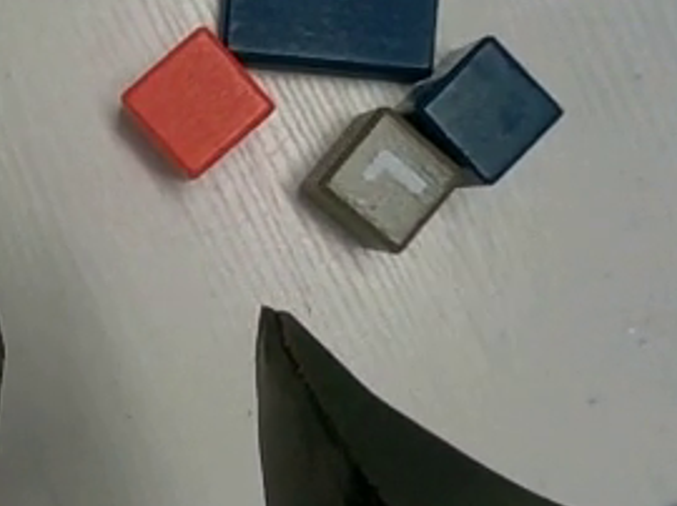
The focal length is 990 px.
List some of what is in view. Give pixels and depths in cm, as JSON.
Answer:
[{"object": "blue brick", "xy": [332, 16], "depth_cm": 27.5}, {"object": "red-orange cube", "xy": [196, 103], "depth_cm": 25.4}, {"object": "grey cube", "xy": [384, 179], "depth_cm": 26.6}]

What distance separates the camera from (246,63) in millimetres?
279

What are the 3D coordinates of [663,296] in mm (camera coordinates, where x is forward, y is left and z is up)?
(316, -96, -13)

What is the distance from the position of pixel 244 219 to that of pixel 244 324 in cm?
3.1

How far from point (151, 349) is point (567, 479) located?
13.2cm

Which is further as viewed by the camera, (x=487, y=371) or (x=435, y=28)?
(x=487, y=371)

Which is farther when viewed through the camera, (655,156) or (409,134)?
(655,156)

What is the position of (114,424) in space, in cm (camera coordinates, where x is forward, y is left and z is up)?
(28.4, 6.6, -5.1)

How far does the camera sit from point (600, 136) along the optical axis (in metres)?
0.309

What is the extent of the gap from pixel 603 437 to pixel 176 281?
137mm

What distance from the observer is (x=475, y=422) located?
306mm

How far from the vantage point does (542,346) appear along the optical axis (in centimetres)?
30.9

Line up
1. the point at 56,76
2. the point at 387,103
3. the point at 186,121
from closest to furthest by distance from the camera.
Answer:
the point at 186,121 → the point at 56,76 → the point at 387,103

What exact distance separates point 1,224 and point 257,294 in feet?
0.254

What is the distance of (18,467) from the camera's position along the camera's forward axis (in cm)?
27.9

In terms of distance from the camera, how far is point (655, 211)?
1.029 feet

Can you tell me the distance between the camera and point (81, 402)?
281 millimetres

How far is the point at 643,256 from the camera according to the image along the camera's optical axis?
1.029 feet
